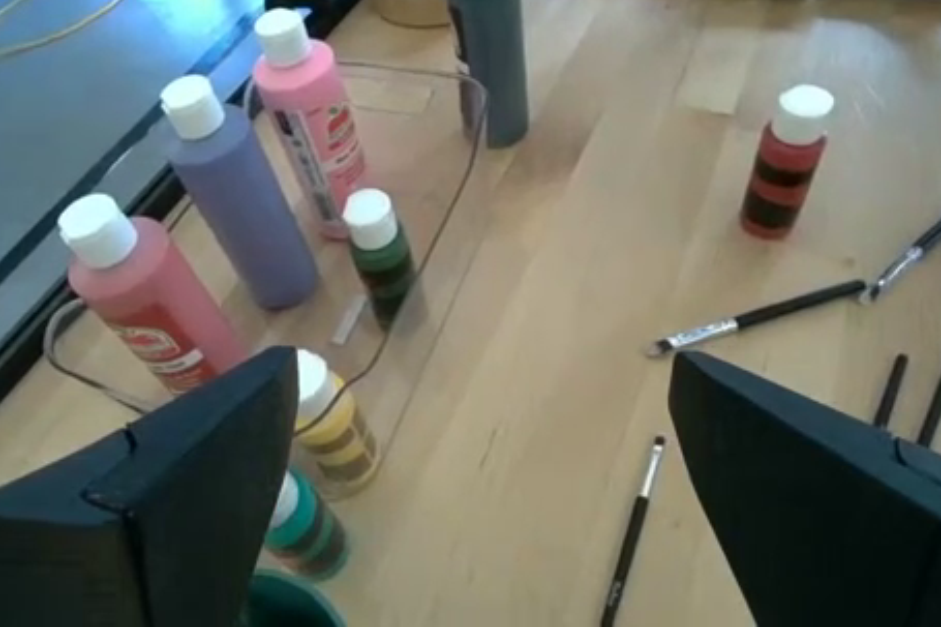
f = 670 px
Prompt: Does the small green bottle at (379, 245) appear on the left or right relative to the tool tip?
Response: Left.

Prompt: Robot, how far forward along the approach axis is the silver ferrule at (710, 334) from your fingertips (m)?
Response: 0.255 meters.

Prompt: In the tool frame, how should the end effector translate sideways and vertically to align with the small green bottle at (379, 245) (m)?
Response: Left by 0.033 meters; down by 0.061 meters.

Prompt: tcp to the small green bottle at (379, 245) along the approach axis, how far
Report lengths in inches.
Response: 9.8 inches.

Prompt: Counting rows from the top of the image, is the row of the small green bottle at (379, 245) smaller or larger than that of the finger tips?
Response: Smaller.

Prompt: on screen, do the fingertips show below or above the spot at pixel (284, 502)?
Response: Above.

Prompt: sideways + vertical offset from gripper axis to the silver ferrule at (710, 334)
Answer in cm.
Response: Right by 15.8 centimeters; down by 11.7 centimeters.

